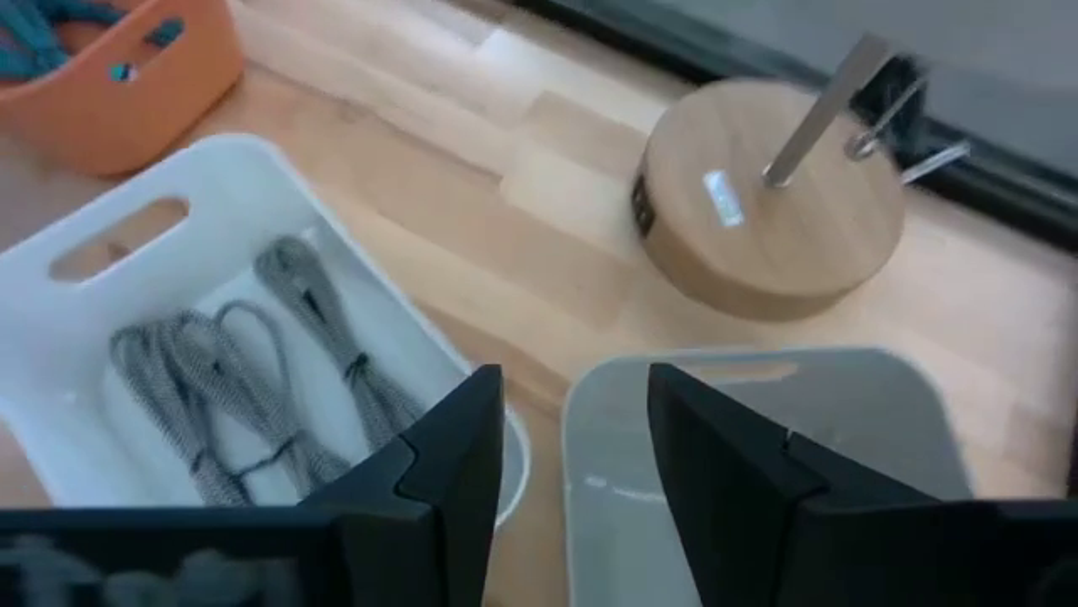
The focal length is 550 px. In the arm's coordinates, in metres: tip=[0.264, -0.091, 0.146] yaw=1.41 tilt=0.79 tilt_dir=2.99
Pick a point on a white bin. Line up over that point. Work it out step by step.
White bin: pixel (103, 457)
Spot straight below the gripper: (571, 464)
Error right in the image ≈ -0.197 m
Error up in the image ≈ 0.007 m
Image right, in the arm's axes = (cos(yaw), sin(yaw)) = (cos(1.41), sin(1.41)) = (0.160, 0.987)
Image up, in the arm's axes = (-sin(yaw), cos(yaw)) = (-0.987, 0.160)
Move = error right * image right + error up * image up = -0.197 * (0.160, 0.987) + 0.007 * (-0.987, 0.160) = (-0.038, -0.193) m
Goal = tip + move = (0.264, -0.091) + (-0.038, -0.193) = (0.226, -0.284) m
Length of the move = sqrt((-0.038)^2 + (-0.193)^2) = 0.197 m
Lined up to begin with (within 0.02 m)? 0.197 >= 0.02, so no
